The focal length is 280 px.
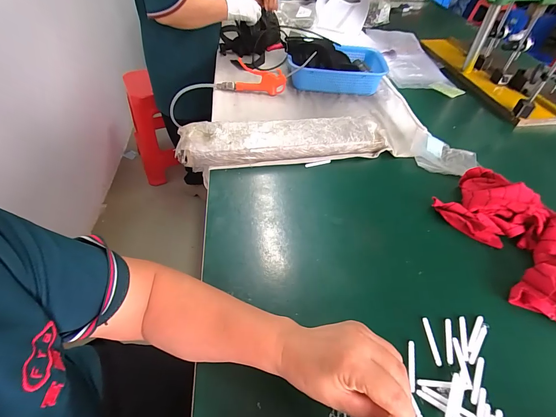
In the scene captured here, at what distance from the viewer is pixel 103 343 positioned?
1.566 feet

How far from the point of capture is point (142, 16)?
78.2 cm

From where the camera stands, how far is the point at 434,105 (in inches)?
37.36

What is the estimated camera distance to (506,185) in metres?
0.514

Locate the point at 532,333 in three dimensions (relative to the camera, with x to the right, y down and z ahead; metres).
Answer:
(0.362, 0.178, 0.405)

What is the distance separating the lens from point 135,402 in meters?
0.436

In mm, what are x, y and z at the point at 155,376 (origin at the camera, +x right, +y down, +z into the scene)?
(-198, 272, 461)

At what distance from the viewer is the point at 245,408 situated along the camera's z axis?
1.046 ft

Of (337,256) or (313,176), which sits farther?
(313,176)

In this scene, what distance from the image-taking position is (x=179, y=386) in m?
0.463

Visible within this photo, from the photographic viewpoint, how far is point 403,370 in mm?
254

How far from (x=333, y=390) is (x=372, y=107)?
73.7 cm

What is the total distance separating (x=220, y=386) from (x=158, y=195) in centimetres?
135.2

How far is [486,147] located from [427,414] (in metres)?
0.765

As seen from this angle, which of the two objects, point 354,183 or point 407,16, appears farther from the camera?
point 407,16

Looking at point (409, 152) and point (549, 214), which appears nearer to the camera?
point (549, 214)

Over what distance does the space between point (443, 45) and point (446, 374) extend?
4.092 ft

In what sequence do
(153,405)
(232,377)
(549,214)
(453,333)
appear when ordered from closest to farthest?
(232,377), (453,333), (153,405), (549,214)

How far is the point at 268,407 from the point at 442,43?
1.397 meters

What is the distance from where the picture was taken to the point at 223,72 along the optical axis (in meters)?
0.856

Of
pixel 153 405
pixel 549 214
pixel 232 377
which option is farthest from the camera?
pixel 549 214

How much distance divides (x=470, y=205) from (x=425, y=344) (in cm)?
28.4

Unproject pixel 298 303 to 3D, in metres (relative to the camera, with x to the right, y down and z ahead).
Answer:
(0.029, 0.134, 0.399)
